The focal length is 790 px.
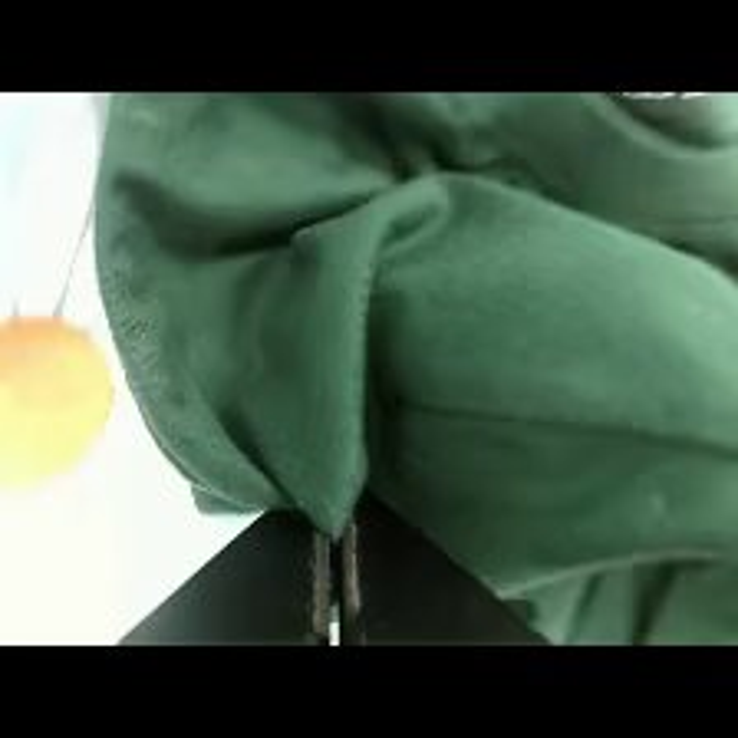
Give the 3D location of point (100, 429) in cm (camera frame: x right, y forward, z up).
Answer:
(-5.5, 17.8, -1.1)

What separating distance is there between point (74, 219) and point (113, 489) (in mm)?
66

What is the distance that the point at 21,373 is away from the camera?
0.159 m

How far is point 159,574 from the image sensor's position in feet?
0.681

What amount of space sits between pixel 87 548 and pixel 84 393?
0.041 m

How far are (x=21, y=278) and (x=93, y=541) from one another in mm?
69

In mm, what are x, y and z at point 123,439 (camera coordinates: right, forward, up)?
(-51, 183, -13)

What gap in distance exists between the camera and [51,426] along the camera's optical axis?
0.169m

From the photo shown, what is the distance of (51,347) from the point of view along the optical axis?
16.1cm

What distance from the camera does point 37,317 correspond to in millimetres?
157

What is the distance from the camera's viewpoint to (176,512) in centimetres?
20.3

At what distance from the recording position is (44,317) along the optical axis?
6.22 inches

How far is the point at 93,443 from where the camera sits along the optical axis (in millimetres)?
178

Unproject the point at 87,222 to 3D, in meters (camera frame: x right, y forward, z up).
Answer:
(-0.051, 0.156, 0.031)

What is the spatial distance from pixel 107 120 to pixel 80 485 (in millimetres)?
81

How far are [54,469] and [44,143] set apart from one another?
7.0 cm

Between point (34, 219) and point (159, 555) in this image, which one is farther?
point (159, 555)

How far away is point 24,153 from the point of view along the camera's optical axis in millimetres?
143

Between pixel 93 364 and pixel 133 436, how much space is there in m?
0.023
